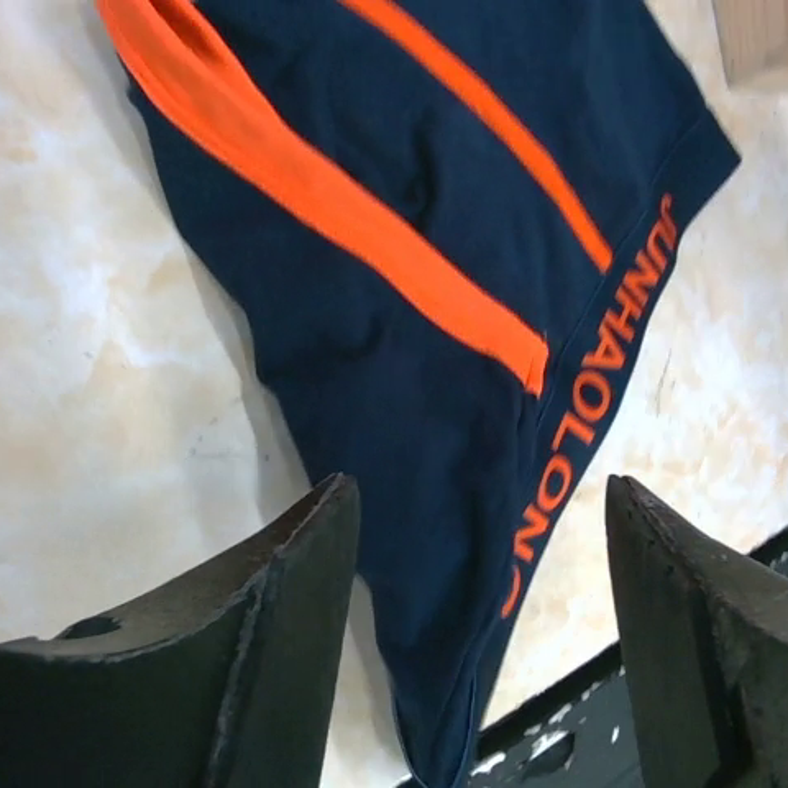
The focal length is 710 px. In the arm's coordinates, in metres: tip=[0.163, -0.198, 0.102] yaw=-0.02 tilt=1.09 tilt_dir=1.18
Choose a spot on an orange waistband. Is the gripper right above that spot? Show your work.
Orange waistband: pixel (204, 94)
Going straight down, the gripper lands at: (312, 479)
Gap right in the picture ≈ -0.045 m
Gap up in the picture ≈ 0.101 m
Picture right, in the arm's axes = (cos(yaw), sin(yaw)) = (cos(-0.02), sin(-0.02)) = (1.000, -0.020)
Picture up, in the arm's axes = (-sin(yaw), cos(yaw)) = (0.020, 1.000)
Move = gap right * picture right + gap up * picture up = -0.045 * (1.000, -0.020) + 0.101 * (0.020, 1.000) = (-0.043, 0.102) m
Goal = tip + move = (0.163, -0.198) + (-0.043, 0.102) = (0.120, -0.096) m
Length of the move = sqrt((-0.043)^2 + 0.102^2) = 0.111 m
Lined up (within 0.02 m)? 0.111 >= 0.02, so no
